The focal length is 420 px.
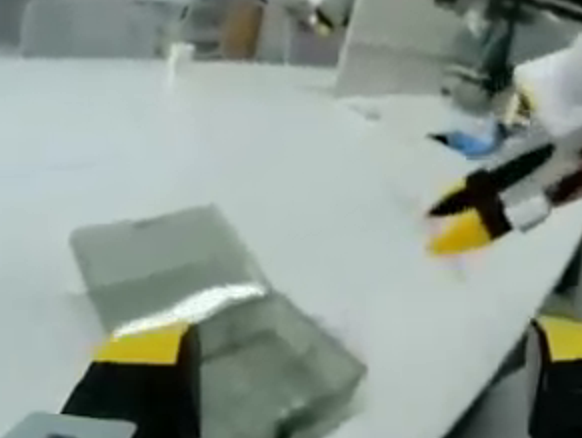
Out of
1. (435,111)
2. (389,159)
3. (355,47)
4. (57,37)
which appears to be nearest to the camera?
(389,159)

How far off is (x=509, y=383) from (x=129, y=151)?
63.4 cm

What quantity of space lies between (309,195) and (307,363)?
1.144ft

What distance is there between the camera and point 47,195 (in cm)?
50.5

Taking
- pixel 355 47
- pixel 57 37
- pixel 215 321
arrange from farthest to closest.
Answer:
1. pixel 355 47
2. pixel 57 37
3. pixel 215 321

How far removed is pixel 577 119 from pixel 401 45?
49.78 inches

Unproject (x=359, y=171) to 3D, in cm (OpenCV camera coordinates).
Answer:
(13.1, -9.3, 81.3)

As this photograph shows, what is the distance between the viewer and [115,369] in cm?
9.0

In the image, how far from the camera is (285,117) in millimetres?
1007

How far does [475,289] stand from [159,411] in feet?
1.77

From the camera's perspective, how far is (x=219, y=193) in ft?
2.06

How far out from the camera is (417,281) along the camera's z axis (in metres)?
0.54

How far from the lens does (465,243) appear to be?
30.5cm

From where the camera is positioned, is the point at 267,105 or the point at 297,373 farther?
the point at 267,105

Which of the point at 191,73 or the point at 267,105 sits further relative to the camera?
the point at 191,73

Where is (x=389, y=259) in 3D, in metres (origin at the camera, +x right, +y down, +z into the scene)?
(0.132, 0.056, 0.570)

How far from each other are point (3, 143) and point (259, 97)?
706 millimetres

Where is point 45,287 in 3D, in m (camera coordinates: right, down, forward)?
(-0.251, 0.079, 0.379)

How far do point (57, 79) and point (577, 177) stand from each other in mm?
1049

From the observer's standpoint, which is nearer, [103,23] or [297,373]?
[297,373]

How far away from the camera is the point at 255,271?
0.42 m

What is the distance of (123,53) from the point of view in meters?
1.16

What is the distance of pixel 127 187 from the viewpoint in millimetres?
574
